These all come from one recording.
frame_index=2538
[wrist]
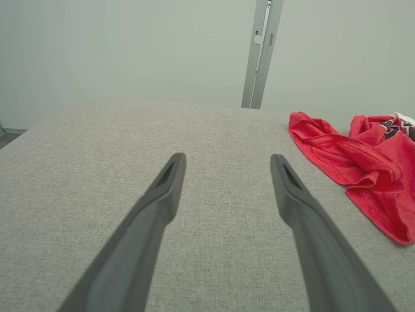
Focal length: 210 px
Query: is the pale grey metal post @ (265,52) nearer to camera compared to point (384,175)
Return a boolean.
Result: False
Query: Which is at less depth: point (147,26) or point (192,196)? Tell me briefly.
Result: It looks like point (192,196) is nearer.
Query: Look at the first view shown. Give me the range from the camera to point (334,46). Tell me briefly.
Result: Looks like 63.6 centimeters.
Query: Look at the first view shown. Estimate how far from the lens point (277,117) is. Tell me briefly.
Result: Depth: 43.3 centimeters.
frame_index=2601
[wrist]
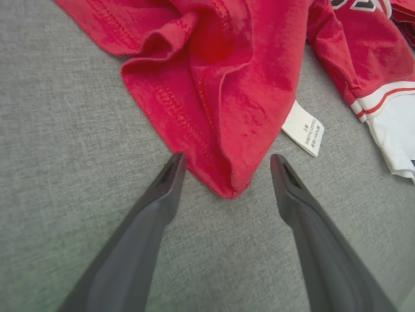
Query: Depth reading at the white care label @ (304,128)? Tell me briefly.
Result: The camera is 13.1 centimeters from the white care label @ (304,128).
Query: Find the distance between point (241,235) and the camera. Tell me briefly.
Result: Depth: 10.0 centimeters.
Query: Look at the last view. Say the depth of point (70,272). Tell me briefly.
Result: 7.6 centimeters from the camera.
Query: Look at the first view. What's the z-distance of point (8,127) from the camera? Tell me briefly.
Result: 89.9 centimeters, roughly.
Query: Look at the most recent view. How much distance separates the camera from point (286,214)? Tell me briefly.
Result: Around 8.4 centimeters.
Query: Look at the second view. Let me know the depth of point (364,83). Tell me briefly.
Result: Roughly 15.8 centimeters.
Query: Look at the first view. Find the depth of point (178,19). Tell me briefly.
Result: Estimated at 63.6 centimeters.
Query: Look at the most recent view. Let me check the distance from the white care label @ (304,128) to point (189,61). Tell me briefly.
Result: I get 8.1 centimeters.
